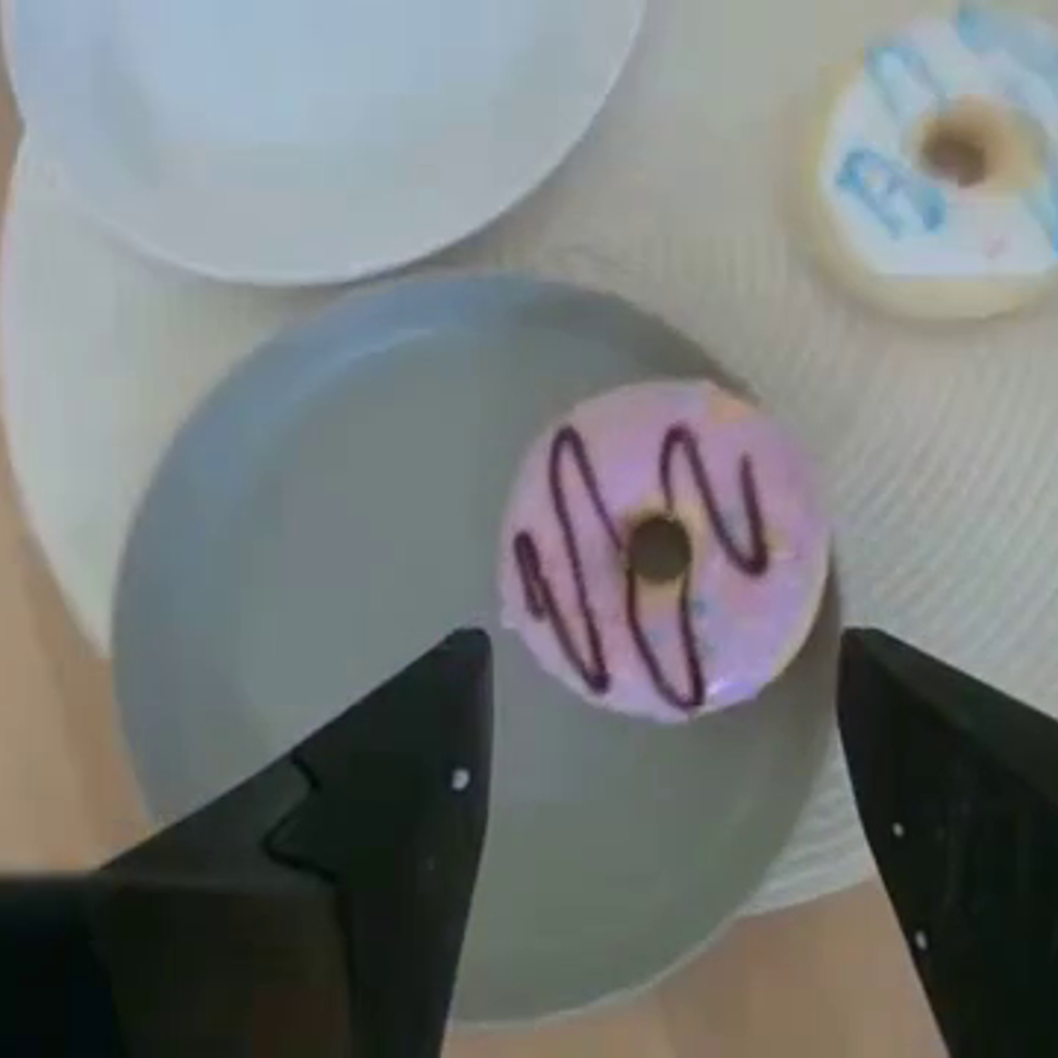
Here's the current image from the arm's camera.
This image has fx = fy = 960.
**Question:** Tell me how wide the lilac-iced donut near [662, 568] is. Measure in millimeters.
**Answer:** ~63 mm

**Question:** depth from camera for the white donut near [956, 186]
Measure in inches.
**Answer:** ~9.5 in

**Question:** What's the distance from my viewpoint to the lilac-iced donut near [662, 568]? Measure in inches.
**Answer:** ~7.2 in

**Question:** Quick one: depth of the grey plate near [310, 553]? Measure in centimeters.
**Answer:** ~26.4 cm

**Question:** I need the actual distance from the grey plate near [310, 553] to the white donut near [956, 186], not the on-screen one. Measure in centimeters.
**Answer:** ~19.6 cm

